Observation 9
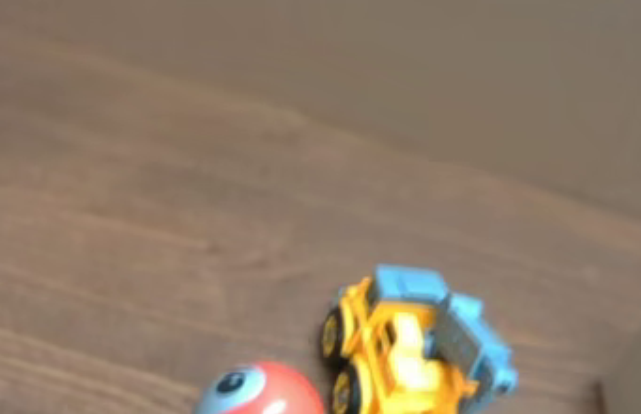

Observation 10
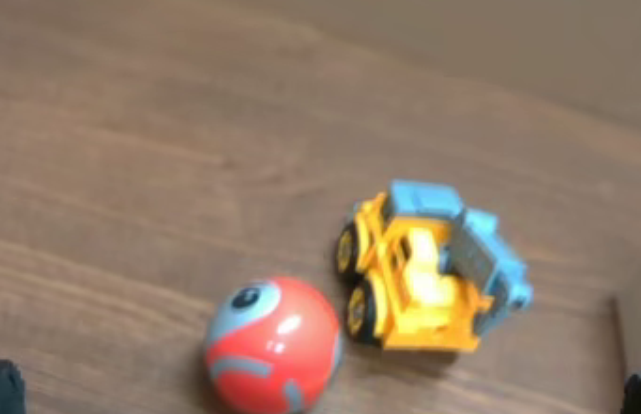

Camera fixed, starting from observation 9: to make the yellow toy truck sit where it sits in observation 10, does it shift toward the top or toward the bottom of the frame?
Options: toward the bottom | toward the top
toward the top

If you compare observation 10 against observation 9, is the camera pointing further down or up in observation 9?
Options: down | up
up

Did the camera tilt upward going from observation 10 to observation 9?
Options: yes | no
yes

